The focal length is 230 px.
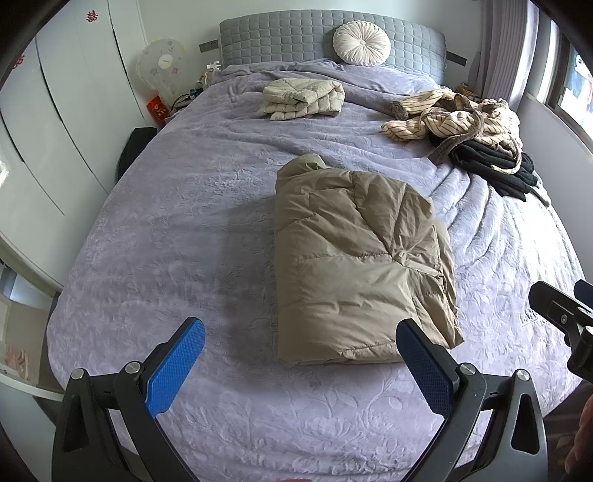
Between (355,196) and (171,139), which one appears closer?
(355,196)

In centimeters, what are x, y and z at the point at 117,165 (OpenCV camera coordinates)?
(-133.0, -63.5, 118.6)

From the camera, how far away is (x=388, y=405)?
26.5cm

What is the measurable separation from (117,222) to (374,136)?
83.8 centimetres

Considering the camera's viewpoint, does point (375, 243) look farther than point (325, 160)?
No

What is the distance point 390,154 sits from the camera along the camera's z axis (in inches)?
23.85

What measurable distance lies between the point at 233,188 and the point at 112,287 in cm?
38.9

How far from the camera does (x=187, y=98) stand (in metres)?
1.361

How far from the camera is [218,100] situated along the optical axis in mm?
933

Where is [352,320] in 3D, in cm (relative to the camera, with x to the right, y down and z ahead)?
(6.3, 8.0, 25.6)

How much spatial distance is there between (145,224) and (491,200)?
3.123 ft

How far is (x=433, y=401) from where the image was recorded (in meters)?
0.064

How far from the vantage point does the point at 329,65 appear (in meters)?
1.054

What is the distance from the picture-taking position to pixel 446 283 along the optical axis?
1.018 ft

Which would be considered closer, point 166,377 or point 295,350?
point 166,377

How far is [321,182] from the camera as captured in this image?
35.7 centimetres

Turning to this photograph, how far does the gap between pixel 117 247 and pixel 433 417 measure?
762 millimetres

